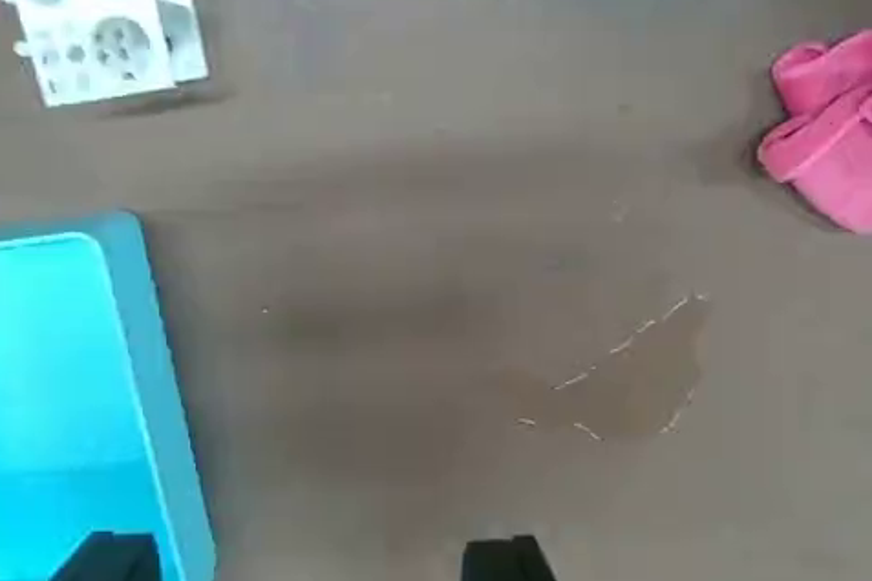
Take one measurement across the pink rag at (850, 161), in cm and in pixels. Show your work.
Physical size ≈ 12.2 cm
Opposite edges: (850, 39), (850, 229)
Size in the image = 229 - 39 = 190 px
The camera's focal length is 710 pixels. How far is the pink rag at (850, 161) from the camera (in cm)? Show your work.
Distance = focal length · physical size / size in the image = 710 · 12.2 / 190 = 45.6 cm
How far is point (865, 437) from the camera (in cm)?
55.9
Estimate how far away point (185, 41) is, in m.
0.441
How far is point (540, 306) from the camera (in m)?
0.515
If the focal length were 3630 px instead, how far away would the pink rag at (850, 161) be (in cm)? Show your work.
Distance = focal length · physical size / size in the image = 3630 · 12.2 / 190 = 233.1 cm
